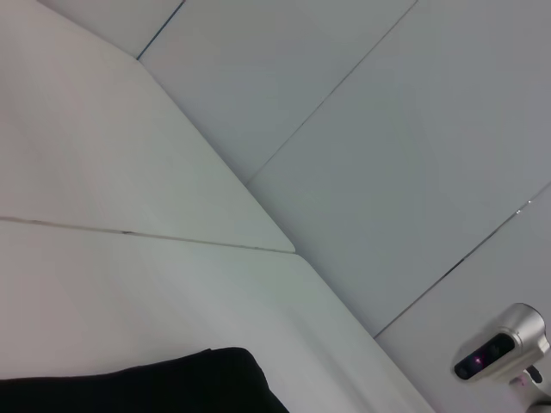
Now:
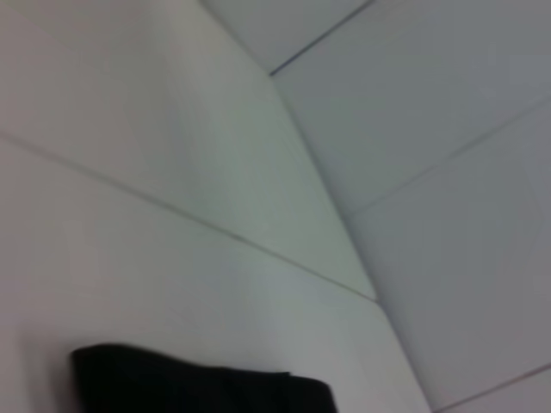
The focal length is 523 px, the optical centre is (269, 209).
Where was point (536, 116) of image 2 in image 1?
[395, 37]
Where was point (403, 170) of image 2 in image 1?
[288, 121]
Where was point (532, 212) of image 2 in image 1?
[412, 129]
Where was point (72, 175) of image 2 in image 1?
out of view
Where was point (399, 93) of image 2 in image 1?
[265, 45]
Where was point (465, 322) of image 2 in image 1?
[379, 247]
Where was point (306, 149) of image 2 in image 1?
[191, 123]
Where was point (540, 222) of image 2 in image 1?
[421, 136]
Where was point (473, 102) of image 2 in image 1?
[335, 38]
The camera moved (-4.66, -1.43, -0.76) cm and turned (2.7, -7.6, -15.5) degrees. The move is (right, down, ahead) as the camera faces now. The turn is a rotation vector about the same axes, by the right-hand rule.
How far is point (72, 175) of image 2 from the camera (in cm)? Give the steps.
In image 1: out of view, so can't triangulate
Depth by eye ~ 36.6 cm
